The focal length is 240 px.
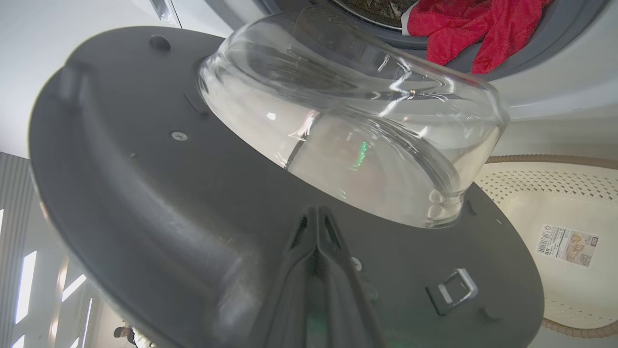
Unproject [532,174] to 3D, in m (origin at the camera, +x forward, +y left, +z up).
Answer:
(0.402, -0.392, 0.003)

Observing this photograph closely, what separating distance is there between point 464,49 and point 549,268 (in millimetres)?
388

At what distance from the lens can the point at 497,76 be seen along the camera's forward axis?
0.859 ft

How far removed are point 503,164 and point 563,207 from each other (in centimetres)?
11.7

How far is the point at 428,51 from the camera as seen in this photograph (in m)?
0.321

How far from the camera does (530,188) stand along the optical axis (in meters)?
0.432

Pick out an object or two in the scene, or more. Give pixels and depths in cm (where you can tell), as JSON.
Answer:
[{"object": "basket", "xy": [555, 194], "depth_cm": 39.7}, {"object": "metal latch hook", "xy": [451, 289]}, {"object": "clothes", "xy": [464, 28], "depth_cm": 28.1}]

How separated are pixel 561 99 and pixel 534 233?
0.278 m

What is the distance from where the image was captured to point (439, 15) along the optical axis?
29.8 centimetres

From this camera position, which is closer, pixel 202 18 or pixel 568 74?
pixel 568 74

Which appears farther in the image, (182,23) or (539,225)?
(539,225)

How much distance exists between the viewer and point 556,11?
169mm

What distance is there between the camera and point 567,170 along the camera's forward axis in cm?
34.4

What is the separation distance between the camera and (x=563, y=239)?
37.2cm

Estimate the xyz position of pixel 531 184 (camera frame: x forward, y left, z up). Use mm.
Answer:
(428, -415, -17)

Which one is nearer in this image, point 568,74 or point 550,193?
point 568,74

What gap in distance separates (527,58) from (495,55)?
0.032 m

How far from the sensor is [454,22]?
0.287 m
